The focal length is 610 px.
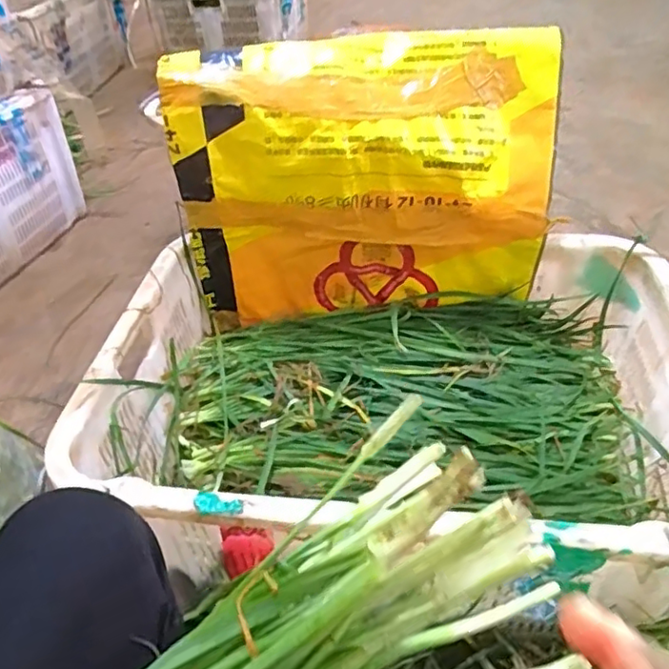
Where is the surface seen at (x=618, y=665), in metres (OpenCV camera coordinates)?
(0.098, 0.114, 0.212)

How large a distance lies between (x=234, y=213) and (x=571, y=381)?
0.520 metres

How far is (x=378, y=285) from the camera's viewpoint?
937mm

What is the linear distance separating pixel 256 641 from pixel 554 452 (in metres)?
0.577

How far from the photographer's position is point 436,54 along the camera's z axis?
0.784 metres

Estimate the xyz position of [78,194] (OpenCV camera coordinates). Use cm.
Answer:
(-70.8, -38.7, 169.7)

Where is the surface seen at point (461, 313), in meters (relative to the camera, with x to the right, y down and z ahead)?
(0.191, -0.032, 0.921)

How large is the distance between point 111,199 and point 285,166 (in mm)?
1263

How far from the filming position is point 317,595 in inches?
10.44

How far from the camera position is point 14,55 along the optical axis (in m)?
1.424

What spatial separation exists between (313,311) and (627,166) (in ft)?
4.316

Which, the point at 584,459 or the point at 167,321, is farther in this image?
the point at 167,321

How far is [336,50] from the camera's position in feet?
2.551

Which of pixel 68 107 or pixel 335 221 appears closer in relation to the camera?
pixel 335 221

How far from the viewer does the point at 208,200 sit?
845 mm

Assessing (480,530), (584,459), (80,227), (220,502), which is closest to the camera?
(480,530)

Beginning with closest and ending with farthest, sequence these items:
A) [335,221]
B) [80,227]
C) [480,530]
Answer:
[480,530]
[335,221]
[80,227]

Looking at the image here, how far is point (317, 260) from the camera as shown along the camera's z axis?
0.913 metres

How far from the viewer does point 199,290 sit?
0.974 m

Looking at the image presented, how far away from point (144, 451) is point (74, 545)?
28.7cm

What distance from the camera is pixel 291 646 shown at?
0.254 m

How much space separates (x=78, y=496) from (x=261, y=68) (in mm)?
545

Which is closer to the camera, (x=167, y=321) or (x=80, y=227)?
(x=167, y=321)
